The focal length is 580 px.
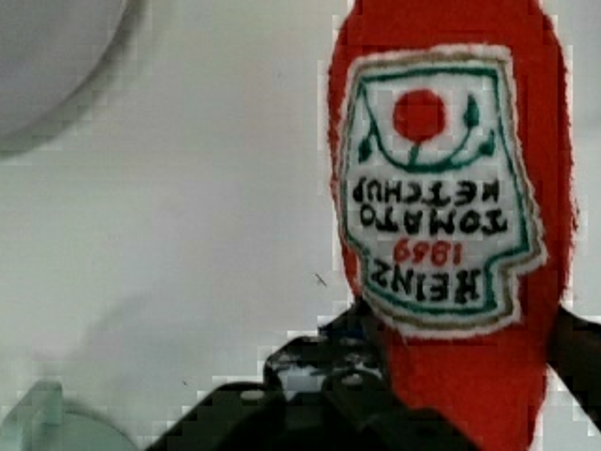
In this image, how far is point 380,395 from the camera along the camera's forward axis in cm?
10.4

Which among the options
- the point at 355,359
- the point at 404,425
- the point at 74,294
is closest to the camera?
the point at 404,425

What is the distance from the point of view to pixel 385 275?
14.0cm

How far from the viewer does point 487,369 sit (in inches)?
5.56

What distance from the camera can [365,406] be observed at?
0.10 m

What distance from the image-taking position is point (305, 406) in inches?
4.30

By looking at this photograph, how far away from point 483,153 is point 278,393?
67 millimetres

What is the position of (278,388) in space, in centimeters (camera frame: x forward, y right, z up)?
(11.0, -0.4, -3.0)

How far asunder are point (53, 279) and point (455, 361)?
0.845 feet

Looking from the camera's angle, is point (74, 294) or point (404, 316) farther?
point (74, 294)

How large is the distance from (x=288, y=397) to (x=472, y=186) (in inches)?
2.39

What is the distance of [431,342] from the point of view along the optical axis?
140mm

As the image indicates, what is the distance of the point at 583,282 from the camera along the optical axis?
288 millimetres

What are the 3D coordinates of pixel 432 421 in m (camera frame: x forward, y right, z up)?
(0.086, 0.020, -0.030)

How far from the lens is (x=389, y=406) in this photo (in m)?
0.10

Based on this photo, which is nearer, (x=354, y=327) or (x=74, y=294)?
(x=354, y=327)

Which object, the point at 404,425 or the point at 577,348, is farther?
the point at 577,348

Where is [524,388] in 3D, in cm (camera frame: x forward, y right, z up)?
(14.2, 5.6, -4.1)

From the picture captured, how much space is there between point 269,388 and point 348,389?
1.4 cm

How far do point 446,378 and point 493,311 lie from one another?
0.02 m

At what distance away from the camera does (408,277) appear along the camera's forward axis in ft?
0.46

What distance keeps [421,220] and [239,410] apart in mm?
61

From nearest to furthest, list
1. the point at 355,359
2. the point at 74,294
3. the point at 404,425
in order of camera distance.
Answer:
1. the point at 404,425
2. the point at 355,359
3. the point at 74,294
